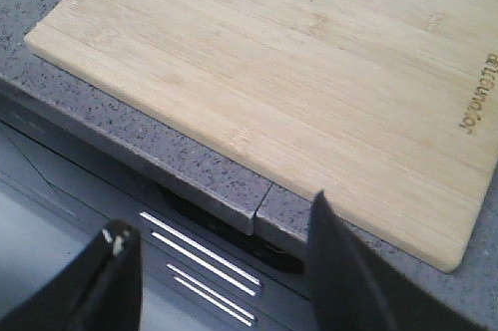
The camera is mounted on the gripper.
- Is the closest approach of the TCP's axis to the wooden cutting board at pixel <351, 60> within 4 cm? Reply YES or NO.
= NO
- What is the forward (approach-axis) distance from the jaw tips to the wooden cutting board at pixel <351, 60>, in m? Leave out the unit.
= 0.242
